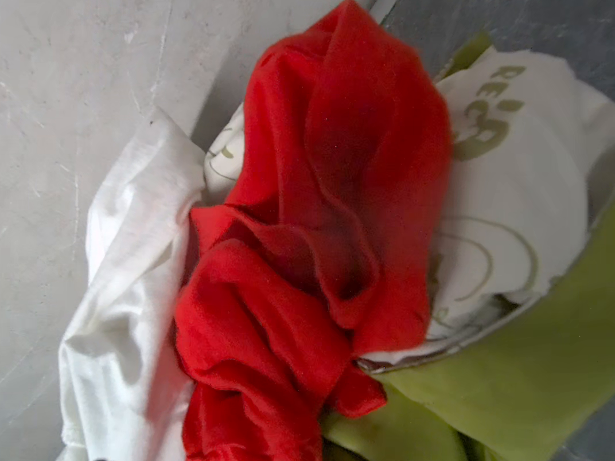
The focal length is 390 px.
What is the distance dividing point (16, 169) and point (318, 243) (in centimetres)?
27.4

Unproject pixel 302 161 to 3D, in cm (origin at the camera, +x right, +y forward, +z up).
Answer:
(-0.3, 12.8, 2.0)

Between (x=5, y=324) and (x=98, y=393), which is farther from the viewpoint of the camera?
(x=5, y=324)

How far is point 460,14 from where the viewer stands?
26.1 centimetres

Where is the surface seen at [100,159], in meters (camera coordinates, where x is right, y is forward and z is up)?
(-0.170, 0.297, 0.054)

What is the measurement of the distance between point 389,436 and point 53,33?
290 mm

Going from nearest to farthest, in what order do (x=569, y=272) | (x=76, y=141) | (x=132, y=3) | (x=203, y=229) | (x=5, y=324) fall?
(x=569, y=272) < (x=203, y=229) < (x=132, y=3) < (x=76, y=141) < (x=5, y=324)

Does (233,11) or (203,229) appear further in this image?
(233,11)

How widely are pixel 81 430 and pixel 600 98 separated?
0.230 m

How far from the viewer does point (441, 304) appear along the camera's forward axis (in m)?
0.119

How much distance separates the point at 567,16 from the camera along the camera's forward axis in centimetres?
21.9

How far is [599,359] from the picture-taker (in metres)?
0.119

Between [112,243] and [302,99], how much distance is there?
0.113 meters

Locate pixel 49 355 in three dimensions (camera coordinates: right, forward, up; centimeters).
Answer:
(-30.0, 40.1, -13.6)

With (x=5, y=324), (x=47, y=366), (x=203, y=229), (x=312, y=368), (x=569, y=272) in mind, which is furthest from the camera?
(x=47, y=366)

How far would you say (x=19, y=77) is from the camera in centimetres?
23.9

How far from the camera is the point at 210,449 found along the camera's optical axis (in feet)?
0.463

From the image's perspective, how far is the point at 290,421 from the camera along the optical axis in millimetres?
127

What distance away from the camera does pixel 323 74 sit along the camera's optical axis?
122 millimetres

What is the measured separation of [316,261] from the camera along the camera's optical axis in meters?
0.118

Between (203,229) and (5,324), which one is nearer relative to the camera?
(203,229)

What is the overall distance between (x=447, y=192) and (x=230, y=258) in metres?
0.074

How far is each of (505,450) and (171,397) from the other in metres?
0.129
